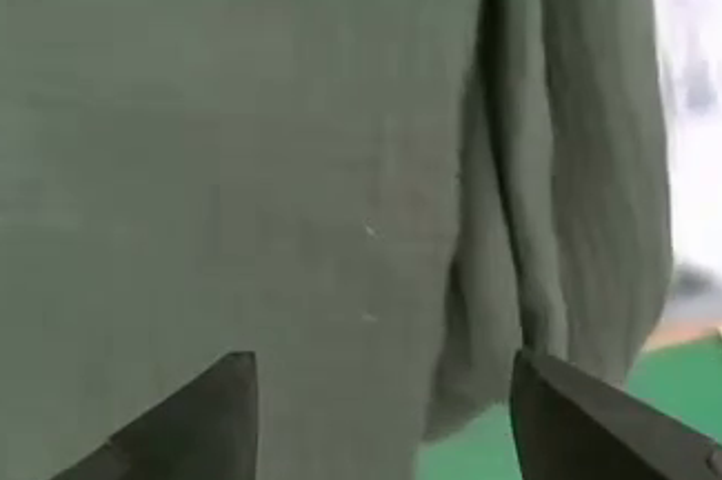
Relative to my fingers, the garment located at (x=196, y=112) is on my left.
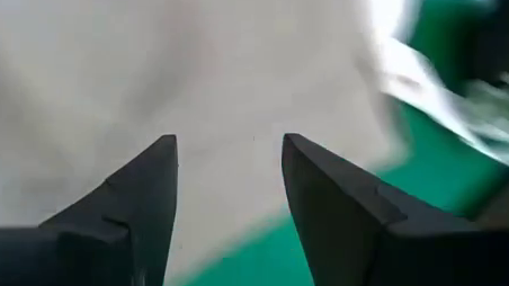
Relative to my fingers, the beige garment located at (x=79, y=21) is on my left.
